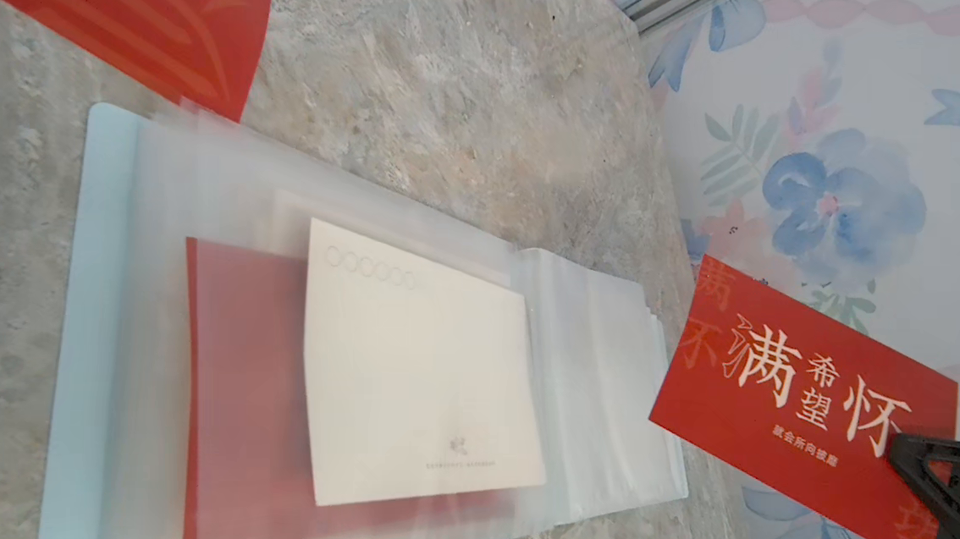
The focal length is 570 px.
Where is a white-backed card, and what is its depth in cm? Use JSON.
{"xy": [421, 409], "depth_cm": 22.3}
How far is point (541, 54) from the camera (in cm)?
45.3
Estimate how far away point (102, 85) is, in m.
0.18
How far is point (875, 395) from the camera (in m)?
0.28
